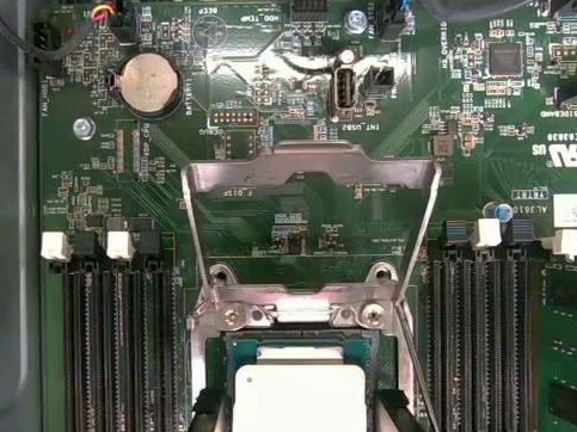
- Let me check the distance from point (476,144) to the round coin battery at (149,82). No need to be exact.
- 4 inches
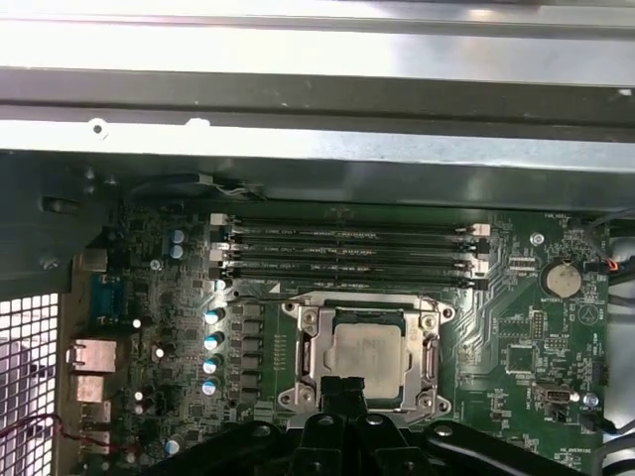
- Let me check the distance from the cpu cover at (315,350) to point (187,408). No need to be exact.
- 3 inches
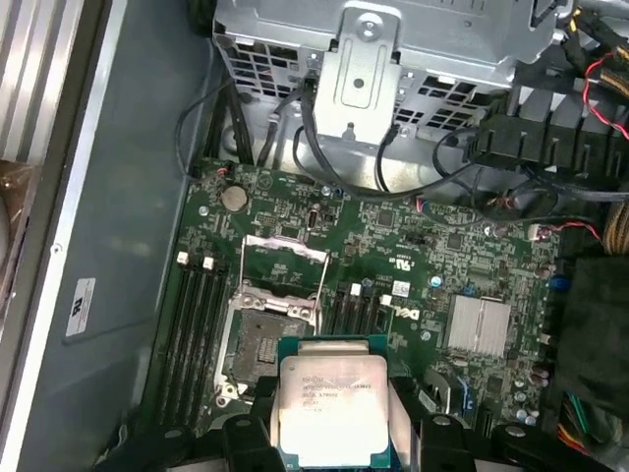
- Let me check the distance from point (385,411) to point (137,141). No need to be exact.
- 8 inches
